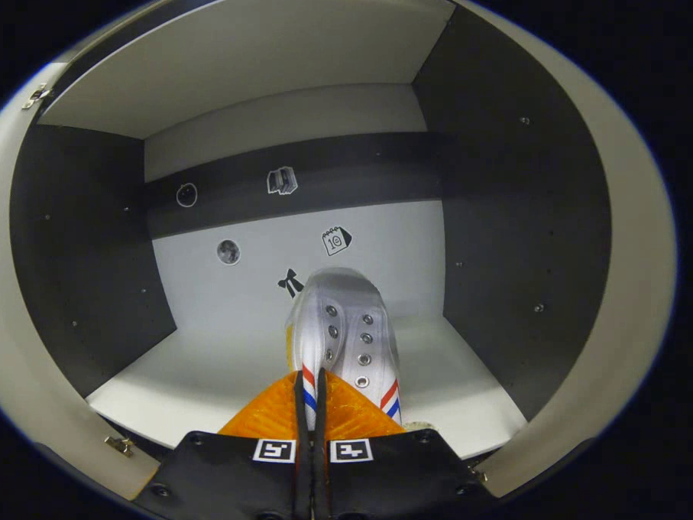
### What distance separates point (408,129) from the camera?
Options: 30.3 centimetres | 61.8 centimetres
30.3 centimetres

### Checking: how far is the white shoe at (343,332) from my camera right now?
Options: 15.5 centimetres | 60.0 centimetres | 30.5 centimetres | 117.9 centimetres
15.5 centimetres

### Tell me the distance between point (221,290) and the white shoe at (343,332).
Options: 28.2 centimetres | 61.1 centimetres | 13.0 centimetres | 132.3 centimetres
28.2 centimetres

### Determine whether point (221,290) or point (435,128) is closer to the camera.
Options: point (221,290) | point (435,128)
point (435,128)

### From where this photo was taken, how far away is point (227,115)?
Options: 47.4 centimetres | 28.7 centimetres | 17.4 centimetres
28.7 centimetres

